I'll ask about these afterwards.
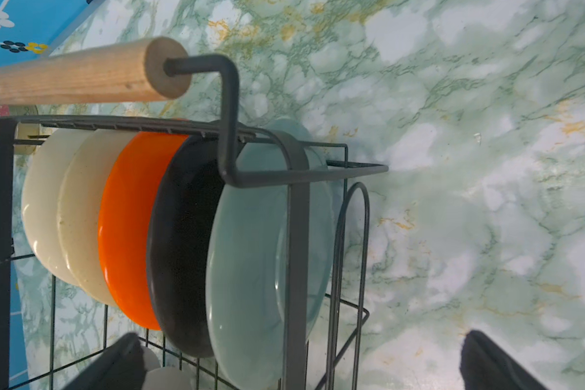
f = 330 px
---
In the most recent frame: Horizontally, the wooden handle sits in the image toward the left.
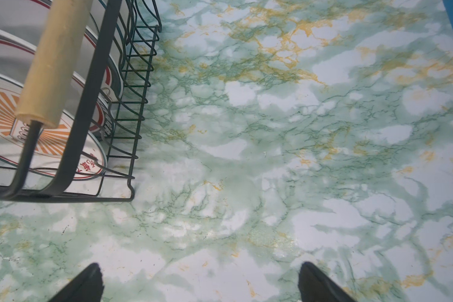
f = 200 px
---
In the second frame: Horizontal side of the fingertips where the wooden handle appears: left
